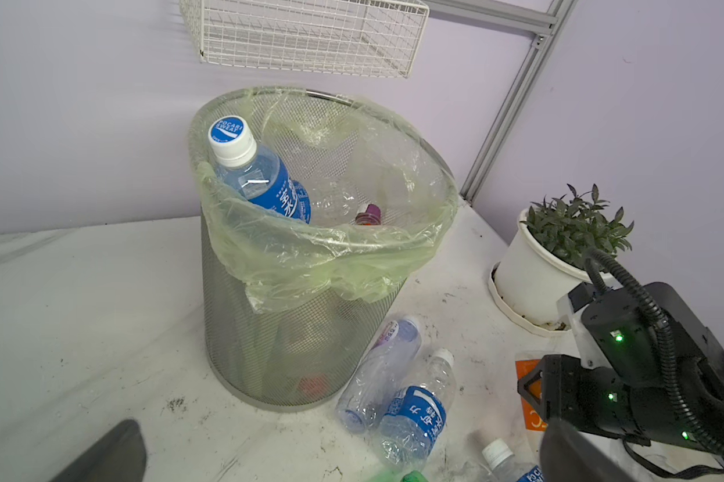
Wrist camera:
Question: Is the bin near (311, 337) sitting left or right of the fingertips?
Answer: left

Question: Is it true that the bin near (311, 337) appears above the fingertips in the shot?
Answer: yes

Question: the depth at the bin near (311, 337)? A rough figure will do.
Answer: about 15 inches

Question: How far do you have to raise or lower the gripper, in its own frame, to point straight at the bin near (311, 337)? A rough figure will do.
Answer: down by 7 inches

